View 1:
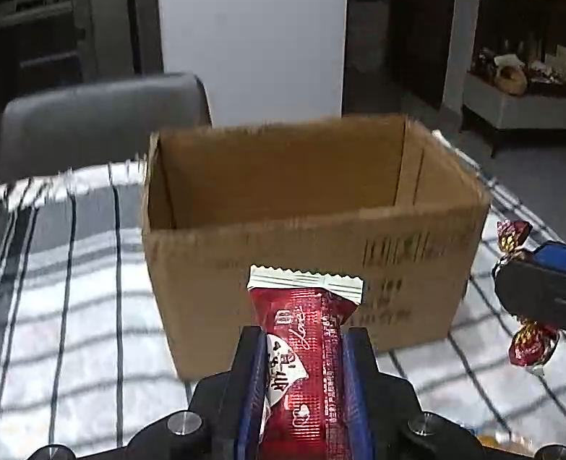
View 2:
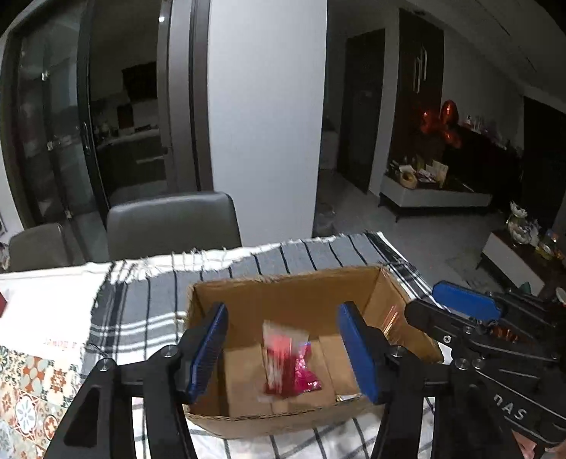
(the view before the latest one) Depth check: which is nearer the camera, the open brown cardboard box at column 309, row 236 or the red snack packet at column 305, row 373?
red snack packet
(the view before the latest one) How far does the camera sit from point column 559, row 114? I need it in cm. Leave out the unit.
217.5
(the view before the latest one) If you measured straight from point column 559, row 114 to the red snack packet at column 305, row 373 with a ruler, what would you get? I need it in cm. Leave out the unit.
271.0
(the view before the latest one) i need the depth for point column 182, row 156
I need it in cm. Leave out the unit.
37.5
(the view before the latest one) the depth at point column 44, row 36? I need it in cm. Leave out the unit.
268.3
